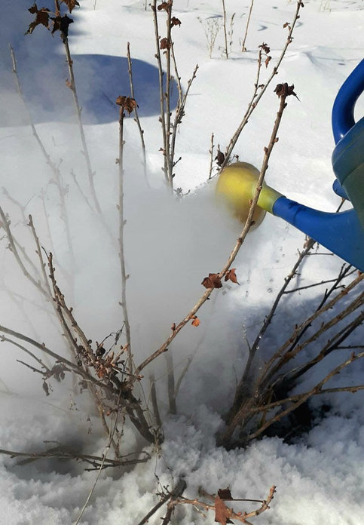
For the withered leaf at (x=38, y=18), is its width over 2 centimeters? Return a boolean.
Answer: true
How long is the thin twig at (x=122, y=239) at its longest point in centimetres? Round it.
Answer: approx. 35 centimeters
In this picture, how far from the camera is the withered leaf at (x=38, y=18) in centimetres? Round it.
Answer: approx. 81 centimeters
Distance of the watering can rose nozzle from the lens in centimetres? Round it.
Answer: approx. 91 centimeters
